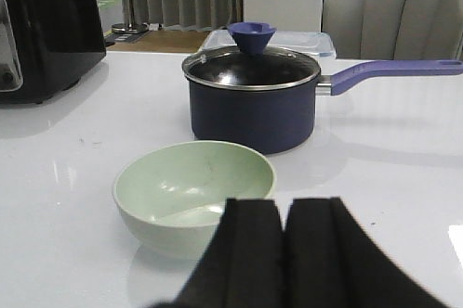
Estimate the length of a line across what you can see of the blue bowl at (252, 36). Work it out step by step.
Real size ≈ 4.0 cm
Opposite edges: (251, 22), (251, 54)
Size in the image = 54 - 22 = 32 px
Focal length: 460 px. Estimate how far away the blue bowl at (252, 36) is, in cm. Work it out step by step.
Distance from the camera = focal length × real size / size in the image = 460 × 4.0 / 32 = 57.5 cm
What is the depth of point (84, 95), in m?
0.712
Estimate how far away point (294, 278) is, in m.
0.088
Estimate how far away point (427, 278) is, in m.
0.364
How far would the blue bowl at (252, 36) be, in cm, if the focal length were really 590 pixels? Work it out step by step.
Distance from the camera = focal length × real size / size in the image = 590 × 4.0 / 32 = 73.8 cm
